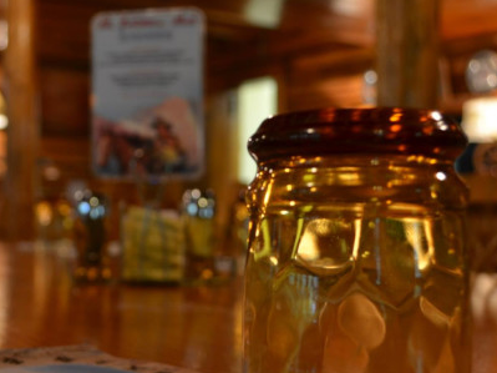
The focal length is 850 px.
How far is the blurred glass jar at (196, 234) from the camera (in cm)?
145.1
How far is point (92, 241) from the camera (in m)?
1.45
